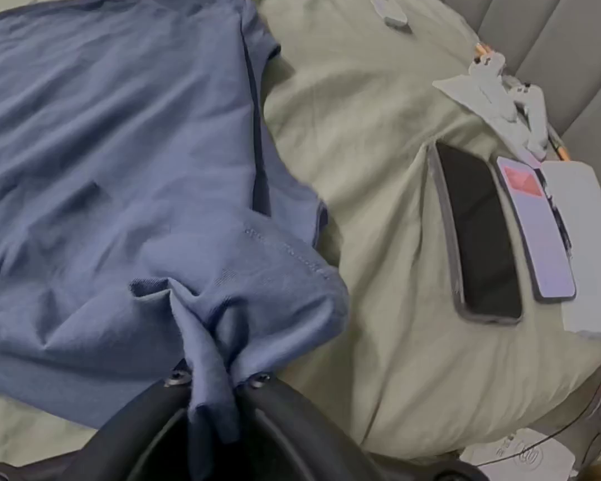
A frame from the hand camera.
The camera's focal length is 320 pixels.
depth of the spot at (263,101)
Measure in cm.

24.8

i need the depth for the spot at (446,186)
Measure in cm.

25.6

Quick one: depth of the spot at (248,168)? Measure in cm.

19.6

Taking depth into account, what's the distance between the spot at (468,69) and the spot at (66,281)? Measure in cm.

57.9

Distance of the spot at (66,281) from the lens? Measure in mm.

131

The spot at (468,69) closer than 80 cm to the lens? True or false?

True.

